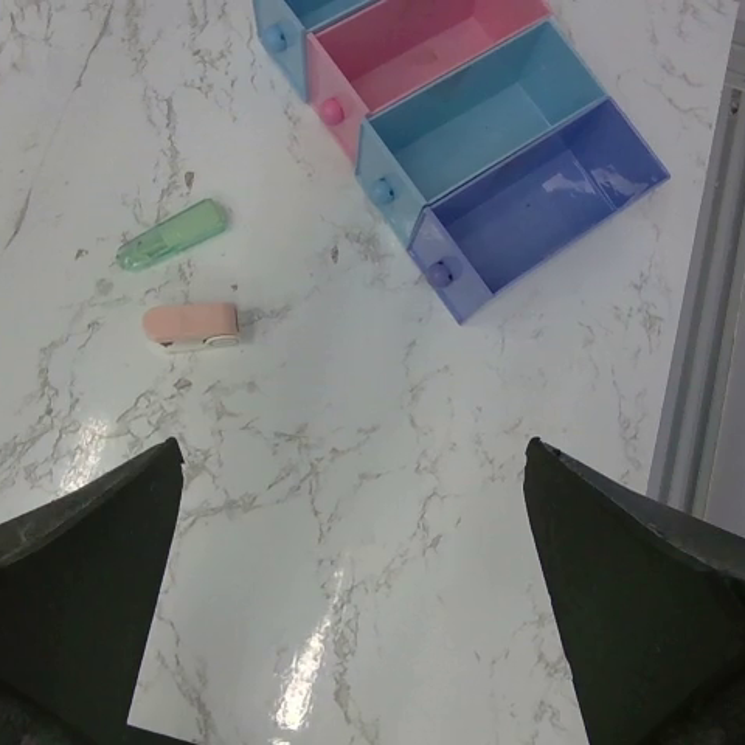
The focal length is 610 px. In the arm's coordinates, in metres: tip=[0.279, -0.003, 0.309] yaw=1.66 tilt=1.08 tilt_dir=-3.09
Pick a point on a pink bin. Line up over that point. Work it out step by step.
Pink bin: pixel (395, 47)
Spot straight below the gripper: (325, 492)
Offset right in the picture: about 0.054 m
Offset up in the picture: about 0.353 m
Picture right, in the arm's axes = (cos(yaw), sin(yaw)) = (cos(1.66), sin(1.66)) = (-0.089, 0.996)
Picture up, in the arm's axes = (-sin(yaw), cos(yaw)) = (-0.996, -0.089)
Move = offset right * picture right + offset up * picture up = 0.054 * (-0.089, 0.996) + 0.353 * (-0.996, -0.089) = (-0.356, 0.022) m
New position = tip + move = (0.279, -0.003) + (-0.356, 0.022) = (-0.077, 0.019) m
Length of the move = sqrt((-0.356)^2 + 0.022^2) = 0.357 m
Lined up before moving (within 0.02 m)? 0.357 >= 0.02, so no
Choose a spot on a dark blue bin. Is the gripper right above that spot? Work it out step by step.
Dark blue bin: pixel (497, 225)
Spot straight below the gripper: (325, 492)
Offset right in the picture: about 0.135 m
Offset up in the picture: about 0.206 m
Picture right, in the arm's axes = (cos(yaw), sin(yaw)) = (cos(1.66), sin(1.66)) = (-0.089, 0.996)
Picture up, in the arm's axes = (-sin(yaw), cos(yaw)) = (-0.996, -0.089)
Move = offset right * picture right + offset up * picture up = 0.135 * (-0.089, 0.996) + 0.206 * (-0.996, -0.089) = (-0.217, 0.116) m
New position = tip + move = (0.279, -0.003) + (-0.217, 0.116) = (0.062, 0.113) m
Length of the move = sqrt((-0.217)^2 + 0.116^2) = 0.246 m
Lined up (within 0.02 m)? 0.246 >= 0.02, so no
